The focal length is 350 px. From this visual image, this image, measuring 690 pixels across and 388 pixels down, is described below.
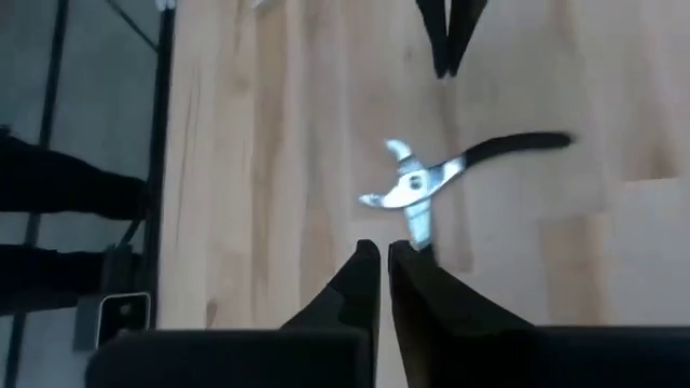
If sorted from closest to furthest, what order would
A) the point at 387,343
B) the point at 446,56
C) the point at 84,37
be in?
the point at 446,56
the point at 387,343
the point at 84,37

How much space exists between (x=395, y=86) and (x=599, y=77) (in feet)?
0.472

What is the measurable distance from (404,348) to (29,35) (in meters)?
2.236

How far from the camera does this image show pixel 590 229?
0.745 feet

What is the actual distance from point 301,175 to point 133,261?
0.167m

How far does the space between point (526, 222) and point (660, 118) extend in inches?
4.27

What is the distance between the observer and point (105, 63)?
1.411 meters

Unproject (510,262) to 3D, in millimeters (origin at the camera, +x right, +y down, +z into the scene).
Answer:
(108, 46, 237)

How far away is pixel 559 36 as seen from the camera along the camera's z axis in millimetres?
253

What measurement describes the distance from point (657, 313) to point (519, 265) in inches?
3.15

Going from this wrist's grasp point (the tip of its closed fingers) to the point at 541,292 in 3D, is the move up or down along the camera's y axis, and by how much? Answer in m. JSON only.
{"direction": "down", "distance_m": 0.046}

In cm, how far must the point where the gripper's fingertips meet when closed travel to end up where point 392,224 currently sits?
15.5

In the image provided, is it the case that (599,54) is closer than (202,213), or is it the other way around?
(599,54)

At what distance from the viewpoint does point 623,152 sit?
9.01 inches

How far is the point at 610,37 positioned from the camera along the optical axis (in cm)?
24.3

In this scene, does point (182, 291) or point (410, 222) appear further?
point (182, 291)

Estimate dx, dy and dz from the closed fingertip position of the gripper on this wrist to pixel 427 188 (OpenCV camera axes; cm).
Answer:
(4.6, -2.4, 15.1)

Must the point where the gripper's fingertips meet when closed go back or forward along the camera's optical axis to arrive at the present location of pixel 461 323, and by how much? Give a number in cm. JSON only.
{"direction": "back", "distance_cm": 5.0}

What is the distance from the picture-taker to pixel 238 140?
0.313 m

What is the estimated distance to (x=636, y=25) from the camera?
24.0 cm

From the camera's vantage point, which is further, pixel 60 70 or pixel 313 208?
pixel 60 70

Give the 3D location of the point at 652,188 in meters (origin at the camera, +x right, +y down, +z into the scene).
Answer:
(0.193, -0.005, 0.221)

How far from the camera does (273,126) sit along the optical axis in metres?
0.305

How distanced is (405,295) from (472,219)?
18.2cm

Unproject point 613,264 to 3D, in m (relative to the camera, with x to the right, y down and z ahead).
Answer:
(0.167, 0.044, 0.220)

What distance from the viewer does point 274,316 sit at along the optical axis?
27.6 centimetres

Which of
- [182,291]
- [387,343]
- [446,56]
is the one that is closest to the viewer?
[446,56]
